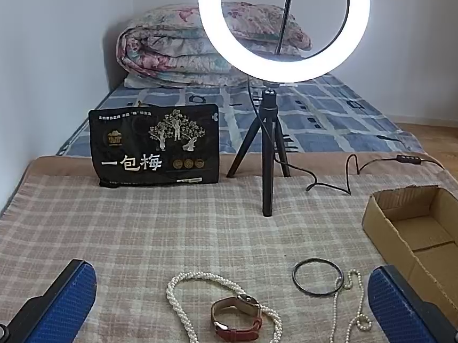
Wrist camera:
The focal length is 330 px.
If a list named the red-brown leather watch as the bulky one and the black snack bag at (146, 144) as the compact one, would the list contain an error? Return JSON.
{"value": "yes"}
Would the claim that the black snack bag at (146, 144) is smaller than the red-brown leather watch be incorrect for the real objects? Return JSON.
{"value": "yes"}
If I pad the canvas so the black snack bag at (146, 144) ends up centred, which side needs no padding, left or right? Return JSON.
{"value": "right"}
